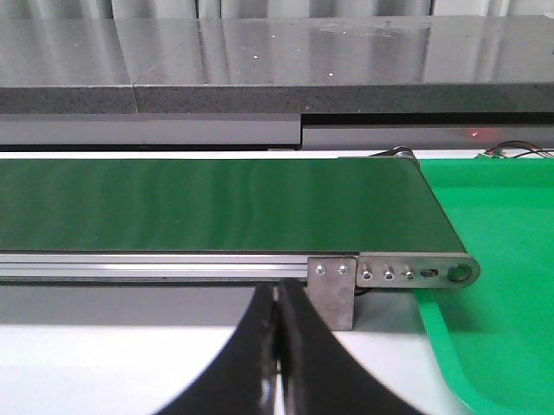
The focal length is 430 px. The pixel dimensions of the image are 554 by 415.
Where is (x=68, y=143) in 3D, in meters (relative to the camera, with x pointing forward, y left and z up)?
(0.614, 0.294, 0.077)

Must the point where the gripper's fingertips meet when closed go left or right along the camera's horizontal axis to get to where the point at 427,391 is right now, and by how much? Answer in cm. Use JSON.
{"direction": "right", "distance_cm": 9.5}

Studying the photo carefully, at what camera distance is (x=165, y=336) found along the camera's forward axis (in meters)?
0.320

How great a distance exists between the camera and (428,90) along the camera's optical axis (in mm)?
549

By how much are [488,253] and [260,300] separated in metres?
0.356

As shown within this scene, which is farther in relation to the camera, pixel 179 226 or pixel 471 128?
pixel 471 128

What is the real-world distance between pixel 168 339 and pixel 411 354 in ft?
0.577

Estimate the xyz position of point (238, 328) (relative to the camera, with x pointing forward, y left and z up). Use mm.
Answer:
(88, 7, -27)

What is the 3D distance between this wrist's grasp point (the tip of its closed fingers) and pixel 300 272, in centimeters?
18.3

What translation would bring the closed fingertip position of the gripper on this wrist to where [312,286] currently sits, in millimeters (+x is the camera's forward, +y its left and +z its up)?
(185, -24, -31)

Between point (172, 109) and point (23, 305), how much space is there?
0.311 metres

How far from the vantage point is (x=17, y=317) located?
0.339m

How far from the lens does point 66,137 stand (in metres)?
0.607

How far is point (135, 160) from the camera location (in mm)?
418

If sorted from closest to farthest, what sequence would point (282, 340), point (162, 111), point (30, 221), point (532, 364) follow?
point (282, 340), point (532, 364), point (30, 221), point (162, 111)

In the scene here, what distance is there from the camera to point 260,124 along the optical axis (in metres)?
0.593

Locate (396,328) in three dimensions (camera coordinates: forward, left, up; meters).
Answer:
(0.323, -0.092, -0.099)

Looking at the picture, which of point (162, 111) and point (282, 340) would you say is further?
point (162, 111)

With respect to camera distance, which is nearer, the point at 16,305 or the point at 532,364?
the point at 532,364

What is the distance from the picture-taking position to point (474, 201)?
1.546ft

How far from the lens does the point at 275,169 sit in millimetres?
399

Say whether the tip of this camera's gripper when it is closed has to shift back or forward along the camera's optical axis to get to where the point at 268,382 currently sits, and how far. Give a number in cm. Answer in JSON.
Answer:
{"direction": "back", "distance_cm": 4.7}

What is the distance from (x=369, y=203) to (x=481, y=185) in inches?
8.75

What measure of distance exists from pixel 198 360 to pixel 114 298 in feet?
0.332

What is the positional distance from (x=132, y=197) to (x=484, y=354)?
29.1cm

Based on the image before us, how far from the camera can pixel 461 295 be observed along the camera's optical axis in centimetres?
34.6

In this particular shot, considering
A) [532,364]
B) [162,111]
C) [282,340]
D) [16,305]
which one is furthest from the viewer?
[162,111]
